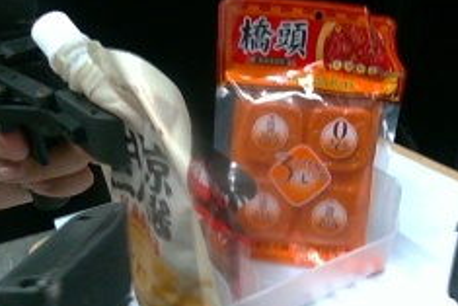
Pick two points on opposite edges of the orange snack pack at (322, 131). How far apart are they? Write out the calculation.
True size ≈ 17.3 cm
Endpoints: (216, 129), (387, 133)
Size in pixels = √((387 - 216)² + (133 - 129)²) = 171 px
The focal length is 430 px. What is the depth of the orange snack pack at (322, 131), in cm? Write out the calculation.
Distance from the camera = focal length · true size / size in pixels = 430 · 17.3 / 171 = 43.5 cm
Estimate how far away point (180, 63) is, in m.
1.229
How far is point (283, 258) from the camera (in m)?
0.453
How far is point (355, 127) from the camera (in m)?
0.411
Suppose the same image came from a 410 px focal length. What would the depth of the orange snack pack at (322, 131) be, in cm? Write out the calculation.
Distance from the camera = focal length · true size / size in pixels = 410 · 17.3 / 171 = 41.5 cm
